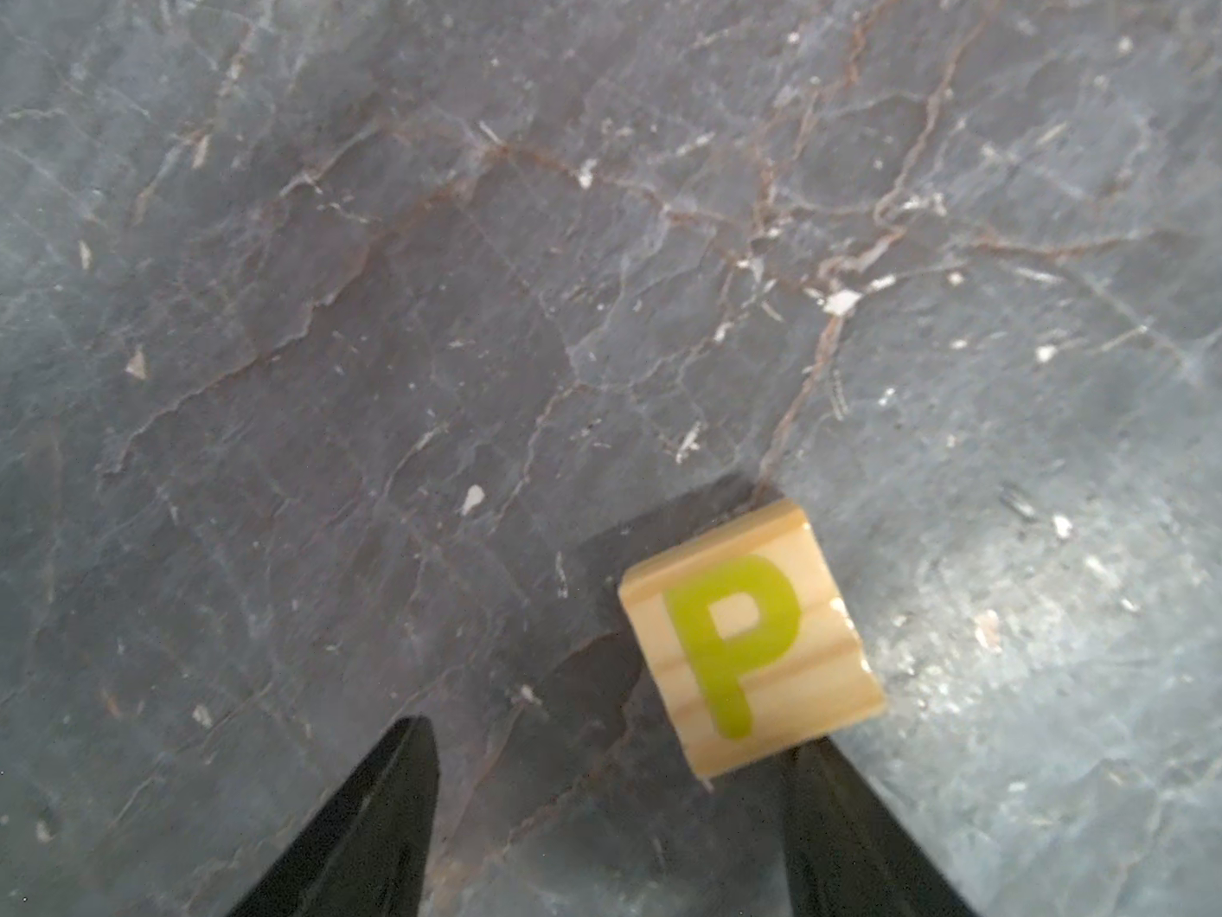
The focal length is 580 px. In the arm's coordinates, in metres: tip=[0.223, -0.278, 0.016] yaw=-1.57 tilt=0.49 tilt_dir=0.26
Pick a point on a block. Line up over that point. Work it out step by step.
Block: at (751, 645)
Spot straight below the gripper: (606, 734)
Offset right in the image ≈ 0.023 m
Offset up in the image ≈ 0.021 m
Image right, in the arm's axes = (cos(yaw), sin(yaw)) = (cos(-1.57), sin(-1.57)) = (0.001, -1.000)
Image up, in the arm's axes = (-sin(yaw), cos(yaw)) = (1.000, 0.001)
Move = offset right * image right + offset up * image up = 0.023 * (0.001, -1.000) + 0.021 * (1.000, 0.001) = (0.021, -0.023) m
Goal = tip + move = (0.223, -0.278) + (0.021, -0.023) = (0.244, -0.301) m
Length of the move = sqrt(0.021^2 + (-0.023)^2) = 0.031 m
Lined up already (within 0.02 m)? 0.031 >= 0.02, so no
